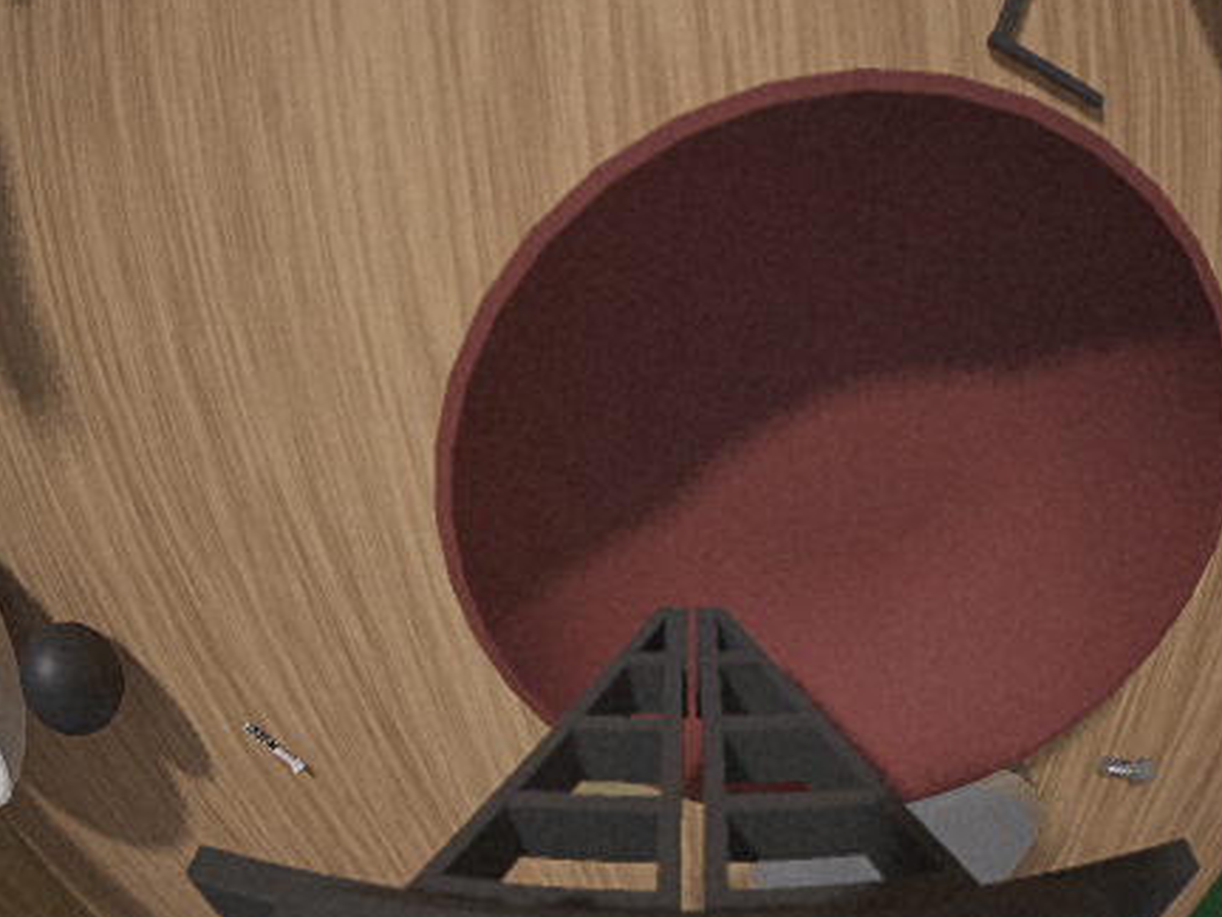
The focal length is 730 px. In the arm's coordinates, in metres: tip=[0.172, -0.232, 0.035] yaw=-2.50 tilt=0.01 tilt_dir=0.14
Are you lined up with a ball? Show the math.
Ball: pixel (72, 677)
Spot straight below the gripper: (692, 525)
Gap right in the image ≈ -0.194 m
Gap up in the image ≈ -0.051 m
Image right, in the arm's axes = (cos(yaw), sin(yaw)) = (cos(-2.50), sin(-2.50)) = (-0.801, -0.598)
Image up, in the arm's axes = (-sin(yaw), cos(yaw)) = (0.598, -0.801)
Move = gap right * image right + gap up * image up = -0.194 * (-0.801, -0.598) + (-0.051) * (0.598, -0.801) = (0.125, 0.157) m
Target = tip + move = (0.172, -0.232) + (0.125, 0.157) = (0.297, -0.075) m
Distance to move = sqrt(0.125^2 + 0.157^2) = 0.201 m
Lined up (within 0.02 m)? 0.201 >= 0.02, so no
